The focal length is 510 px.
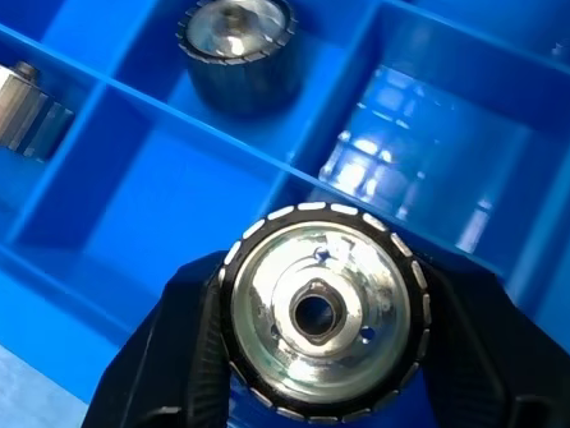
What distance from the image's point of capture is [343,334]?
8.6 cm

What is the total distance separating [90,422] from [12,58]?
13.8 centimetres

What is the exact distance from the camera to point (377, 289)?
0.09m

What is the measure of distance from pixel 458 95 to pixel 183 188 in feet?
0.30

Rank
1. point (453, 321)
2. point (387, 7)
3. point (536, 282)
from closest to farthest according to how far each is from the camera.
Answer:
point (453, 321), point (536, 282), point (387, 7)

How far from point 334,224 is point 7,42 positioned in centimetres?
12.5

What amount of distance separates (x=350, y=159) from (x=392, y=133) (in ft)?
0.05

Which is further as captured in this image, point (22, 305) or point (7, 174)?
point (7, 174)

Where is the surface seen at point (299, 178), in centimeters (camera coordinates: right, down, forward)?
(0.4, -0.9, 13.0)

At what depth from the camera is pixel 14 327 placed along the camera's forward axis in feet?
0.35

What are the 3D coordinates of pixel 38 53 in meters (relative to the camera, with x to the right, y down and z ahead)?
(-0.072, -0.047, 0.143)

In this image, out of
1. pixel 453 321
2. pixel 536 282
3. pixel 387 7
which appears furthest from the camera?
pixel 387 7

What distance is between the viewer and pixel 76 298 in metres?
0.12

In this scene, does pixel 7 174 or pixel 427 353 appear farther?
pixel 7 174

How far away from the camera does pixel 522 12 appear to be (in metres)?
0.17

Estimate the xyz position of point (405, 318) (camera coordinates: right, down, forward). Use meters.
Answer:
(0.020, 0.018, 0.087)

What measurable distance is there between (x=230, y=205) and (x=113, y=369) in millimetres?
91

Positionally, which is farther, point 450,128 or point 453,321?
point 450,128

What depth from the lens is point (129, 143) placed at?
15.8cm

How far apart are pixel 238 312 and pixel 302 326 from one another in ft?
0.04

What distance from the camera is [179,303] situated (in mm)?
82

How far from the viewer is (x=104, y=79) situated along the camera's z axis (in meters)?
0.14

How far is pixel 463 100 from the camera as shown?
0.527 feet
